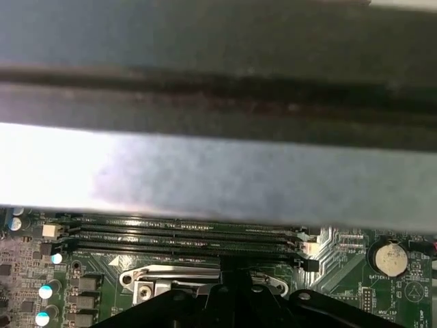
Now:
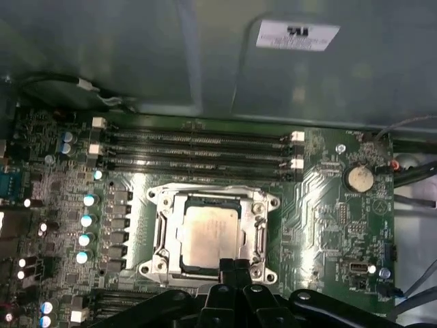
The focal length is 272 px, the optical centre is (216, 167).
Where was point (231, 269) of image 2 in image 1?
on the gripper
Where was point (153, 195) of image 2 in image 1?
[129, 280]
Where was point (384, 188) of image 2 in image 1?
[420, 268]
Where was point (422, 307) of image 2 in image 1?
out of view
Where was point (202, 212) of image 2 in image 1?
hidden
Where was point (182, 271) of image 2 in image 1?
out of view
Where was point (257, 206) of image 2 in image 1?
hidden
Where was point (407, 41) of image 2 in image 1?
out of view
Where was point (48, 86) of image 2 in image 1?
out of view
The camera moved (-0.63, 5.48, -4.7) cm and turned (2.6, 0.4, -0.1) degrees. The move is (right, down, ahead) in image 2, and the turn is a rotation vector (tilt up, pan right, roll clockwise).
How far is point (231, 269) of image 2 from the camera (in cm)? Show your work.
Same point in image 1: it moves with the camera, so can't triangulate
Depth by eye ≈ 13.9 cm
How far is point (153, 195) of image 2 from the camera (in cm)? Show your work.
Same point in image 1: (129, 280)
Lens distortion: small
With the camera's turn undone = (129, 280) rotated by (-2.6, -0.4, 0.1) degrees = (125, 295)
Shift in y = 295 - 195 = 100 px
Pixels from centre = 295 - 167 = 128 px
Depth = (focal length × move down - pixels from centre × move ahead) / shift = (272 × 5.48 - 128 × (-4.7)) / 100 = (1490.56 - (-601.6)) / 100 = 2092.16 / 100 = 20.9 cm
